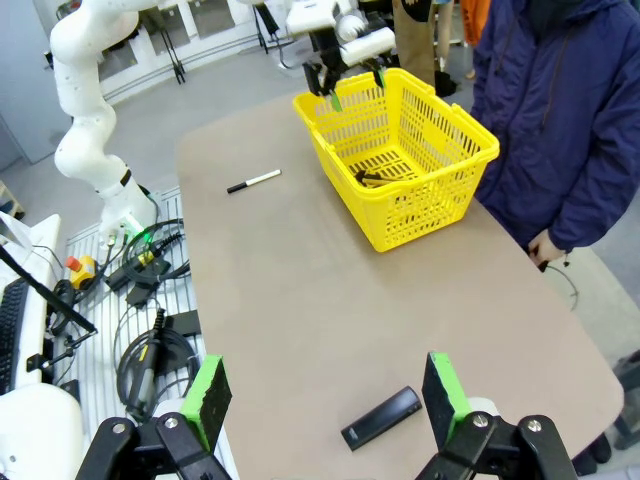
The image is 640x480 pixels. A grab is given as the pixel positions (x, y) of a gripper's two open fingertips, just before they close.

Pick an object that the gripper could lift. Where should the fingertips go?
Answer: [[371, 405], [391, 437]]

